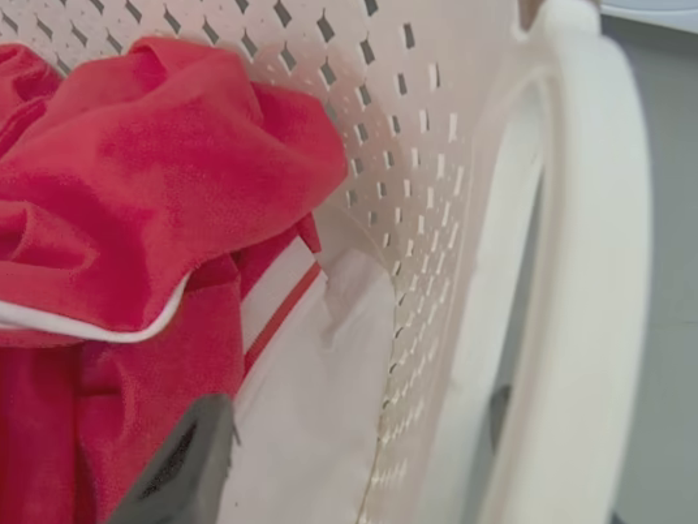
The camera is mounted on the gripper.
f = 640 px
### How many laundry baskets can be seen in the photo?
Just one

### What's the spatial distance between the spot at pixel (300, 394) and the spot at pixel (251, 127)? I need it in mm.
about 75 mm

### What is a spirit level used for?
A spirit level is used to check whether a surface is perfectly horizontal or vertical.

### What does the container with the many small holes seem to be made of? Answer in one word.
Plastic

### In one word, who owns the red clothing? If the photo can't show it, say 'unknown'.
Unknown

### Which one's nearer, the spot at pixel (300, 394) or the handle at (590, 286)?
the handle at (590, 286)

### In the actual world, the spot at pixel (73, 519) is how far from the handle at (590, 286)? I need it in mm.
about 133 mm

